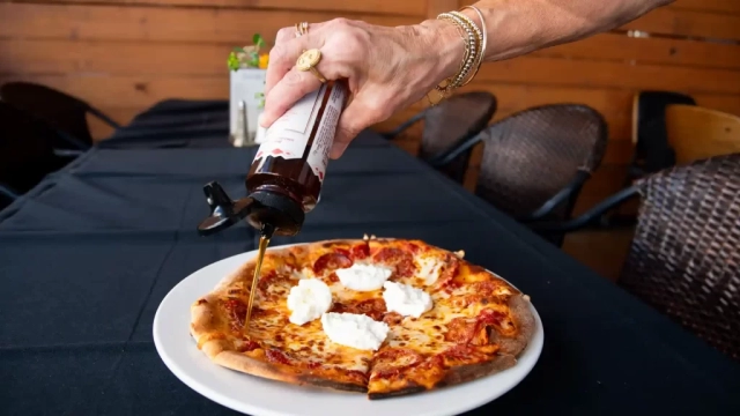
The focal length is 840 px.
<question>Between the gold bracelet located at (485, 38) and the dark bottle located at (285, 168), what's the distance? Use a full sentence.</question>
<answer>The distance of the gold bracelet located at (485, 38) from the dark bottle located at (285, 168) is about 27.5 cm.</answer>
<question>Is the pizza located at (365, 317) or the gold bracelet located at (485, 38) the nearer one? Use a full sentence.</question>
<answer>Comparing the pizza located at (365, 317) and the gold bracelet located at (485, 38), the smaller distance from the camera belongs to the pizza.</answer>
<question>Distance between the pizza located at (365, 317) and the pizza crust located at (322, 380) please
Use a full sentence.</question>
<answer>The actual distance between the pizza located at (365, 317) and the pizza crust located at (322, 380) is close to 10.9 cm.</answer>
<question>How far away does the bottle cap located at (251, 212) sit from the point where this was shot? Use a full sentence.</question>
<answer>In camera coordinates, the bottle cap located at (251, 212) has a depth of 62.9 cm.</answer>
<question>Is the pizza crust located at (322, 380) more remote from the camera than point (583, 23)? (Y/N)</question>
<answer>N</answer>
